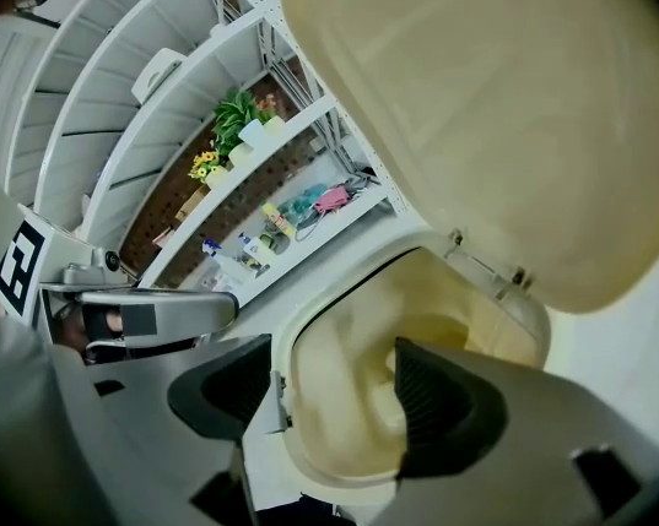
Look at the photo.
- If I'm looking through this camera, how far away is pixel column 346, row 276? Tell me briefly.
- Pixel column 346, row 276 sits about 9.1 inches away.
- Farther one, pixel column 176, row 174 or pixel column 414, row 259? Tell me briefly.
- Pixel column 176, row 174 is farther.
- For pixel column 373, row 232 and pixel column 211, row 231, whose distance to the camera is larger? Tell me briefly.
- The farther one is pixel column 211, row 231.
